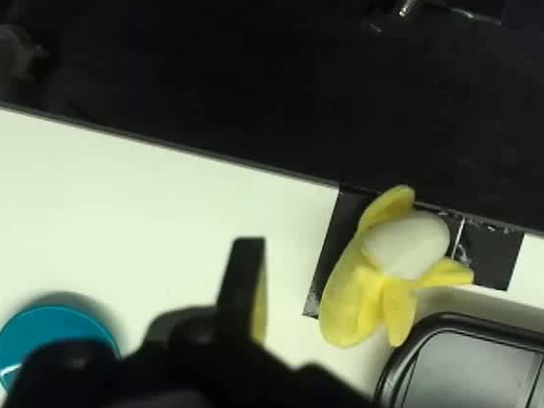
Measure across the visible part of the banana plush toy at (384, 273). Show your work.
Real span ~ 11.9 cm
Edge pixels: (319, 328), (445, 223)
Span in the image = sqrt((445 - 319)**2 + (328 - 223)**2) = 164 px
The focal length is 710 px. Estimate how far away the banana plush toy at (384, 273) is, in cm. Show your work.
Depth = focal length * real span / span in the image = 710 * 11.9 / 164 = 51.5 cm
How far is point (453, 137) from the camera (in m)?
1.333
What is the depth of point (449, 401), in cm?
58.1
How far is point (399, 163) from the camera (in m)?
1.345
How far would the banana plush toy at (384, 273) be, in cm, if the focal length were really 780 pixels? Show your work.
Depth = focal length * real span / span in the image = 780 * 11.9 / 164 = 56.6 cm
